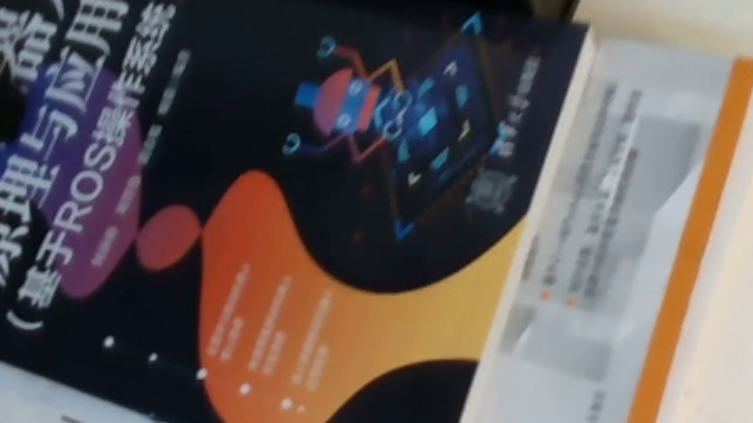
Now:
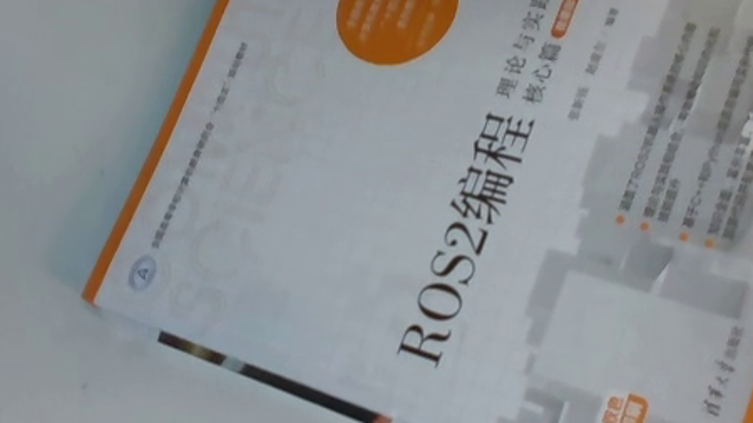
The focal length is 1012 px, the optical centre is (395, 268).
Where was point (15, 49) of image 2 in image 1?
out of view
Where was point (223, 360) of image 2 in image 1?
out of view
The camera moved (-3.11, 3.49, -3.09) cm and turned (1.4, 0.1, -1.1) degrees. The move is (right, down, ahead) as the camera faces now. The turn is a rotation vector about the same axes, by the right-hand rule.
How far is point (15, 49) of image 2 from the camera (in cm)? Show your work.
In image 1: out of view, so can't triangulate
Depth by eye ~ 50.5 cm
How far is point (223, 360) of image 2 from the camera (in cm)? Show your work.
In image 1: out of view, so can't triangulate
Depth by eye ~ 41.4 cm
